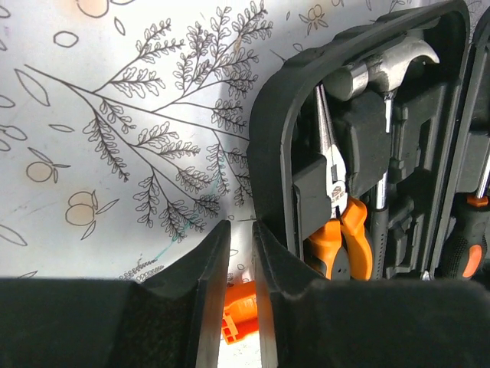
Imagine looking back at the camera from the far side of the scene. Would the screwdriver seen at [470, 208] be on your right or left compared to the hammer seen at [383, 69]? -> left
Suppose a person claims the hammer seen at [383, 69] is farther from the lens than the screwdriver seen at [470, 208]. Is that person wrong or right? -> wrong
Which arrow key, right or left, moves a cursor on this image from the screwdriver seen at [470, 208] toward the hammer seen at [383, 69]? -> left
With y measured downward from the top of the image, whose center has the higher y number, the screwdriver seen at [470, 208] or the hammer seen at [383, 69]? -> the screwdriver
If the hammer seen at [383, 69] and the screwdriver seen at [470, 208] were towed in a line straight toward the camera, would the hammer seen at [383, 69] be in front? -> yes
